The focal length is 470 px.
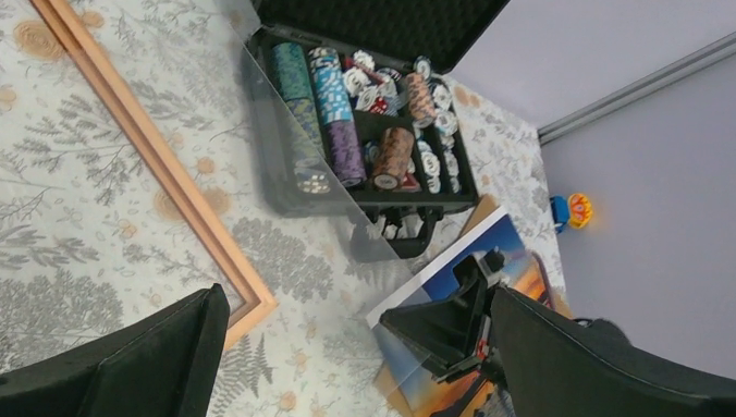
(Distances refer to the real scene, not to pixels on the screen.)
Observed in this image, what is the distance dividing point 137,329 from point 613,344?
0.102m

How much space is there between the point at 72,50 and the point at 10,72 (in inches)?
2.16

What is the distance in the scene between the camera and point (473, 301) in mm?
450

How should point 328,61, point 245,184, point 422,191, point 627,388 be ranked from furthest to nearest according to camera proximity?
point 422,191, point 328,61, point 245,184, point 627,388

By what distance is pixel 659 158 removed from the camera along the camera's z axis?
2.864 ft

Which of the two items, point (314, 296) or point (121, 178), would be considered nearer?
point (121, 178)

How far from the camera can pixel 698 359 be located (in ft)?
2.475

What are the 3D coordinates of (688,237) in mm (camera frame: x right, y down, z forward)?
(558, 51, 807)

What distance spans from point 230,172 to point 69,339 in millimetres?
217

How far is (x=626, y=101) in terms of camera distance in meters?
0.927

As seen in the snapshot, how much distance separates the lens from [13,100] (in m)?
0.388

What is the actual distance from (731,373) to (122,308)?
86.6cm

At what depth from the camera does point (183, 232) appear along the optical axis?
442 mm

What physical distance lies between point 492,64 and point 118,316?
2.367 feet

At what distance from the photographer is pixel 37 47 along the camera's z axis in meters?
0.416

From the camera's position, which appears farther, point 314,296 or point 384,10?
point 384,10

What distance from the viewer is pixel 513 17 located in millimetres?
752

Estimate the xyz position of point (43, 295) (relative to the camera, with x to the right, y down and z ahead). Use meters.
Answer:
(-0.251, 0.067, 0.354)

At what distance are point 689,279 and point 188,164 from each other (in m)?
0.815

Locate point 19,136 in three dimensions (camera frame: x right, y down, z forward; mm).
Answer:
(-286, -59, 382)

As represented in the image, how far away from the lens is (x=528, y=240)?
2.782 feet

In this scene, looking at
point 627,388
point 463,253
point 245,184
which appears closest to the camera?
point 627,388

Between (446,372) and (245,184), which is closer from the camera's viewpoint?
(446,372)
